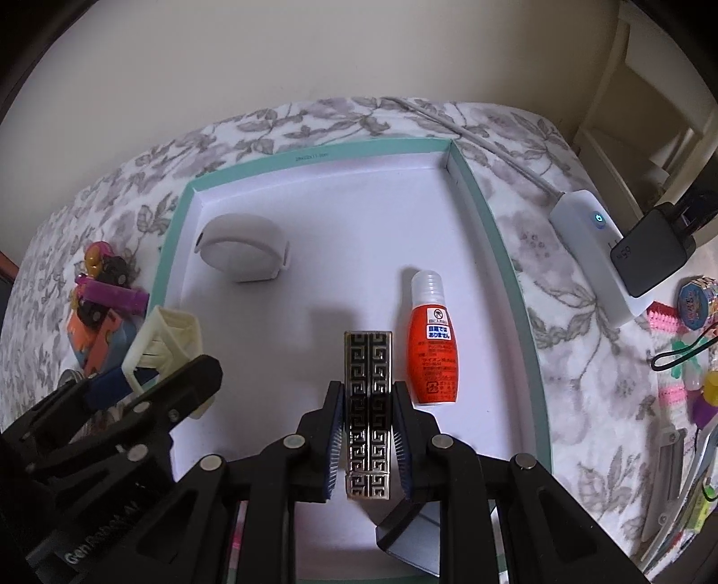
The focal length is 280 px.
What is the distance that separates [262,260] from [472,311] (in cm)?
13.3

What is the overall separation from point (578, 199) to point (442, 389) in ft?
0.644

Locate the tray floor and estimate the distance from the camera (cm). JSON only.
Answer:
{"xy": [359, 179], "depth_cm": 20.5}

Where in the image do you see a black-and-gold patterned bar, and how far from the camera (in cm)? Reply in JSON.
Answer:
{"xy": [368, 404], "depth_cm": 11.3}

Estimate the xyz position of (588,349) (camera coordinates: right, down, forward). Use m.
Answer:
(0.162, 0.024, 0.150)

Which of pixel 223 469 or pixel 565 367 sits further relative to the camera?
pixel 565 367

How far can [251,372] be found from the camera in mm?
157

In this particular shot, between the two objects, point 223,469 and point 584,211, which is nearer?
point 223,469

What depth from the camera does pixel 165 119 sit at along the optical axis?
0.846 ft

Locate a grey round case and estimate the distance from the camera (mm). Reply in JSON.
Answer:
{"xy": [242, 251], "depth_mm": 149}

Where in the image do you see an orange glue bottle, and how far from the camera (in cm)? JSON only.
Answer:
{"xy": [431, 341], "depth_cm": 13.6}

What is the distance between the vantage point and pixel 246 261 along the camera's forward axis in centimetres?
15.8

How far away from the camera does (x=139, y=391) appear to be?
0.352 ft

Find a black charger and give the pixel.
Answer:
[650, 256]

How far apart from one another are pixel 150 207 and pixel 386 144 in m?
0.265

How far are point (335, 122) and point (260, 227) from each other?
18.9 centimetres

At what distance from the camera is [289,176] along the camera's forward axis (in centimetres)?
20.5

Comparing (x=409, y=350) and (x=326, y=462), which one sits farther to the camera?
(x=409, y=350)

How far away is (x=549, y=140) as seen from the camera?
0.235 m

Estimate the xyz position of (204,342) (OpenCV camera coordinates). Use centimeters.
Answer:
(-10.8, 1.7, 16.5)

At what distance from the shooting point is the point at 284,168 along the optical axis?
7.78 inches

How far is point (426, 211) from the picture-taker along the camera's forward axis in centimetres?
19.1

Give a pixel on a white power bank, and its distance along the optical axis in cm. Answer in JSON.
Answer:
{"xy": [592, 234], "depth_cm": 15.3}
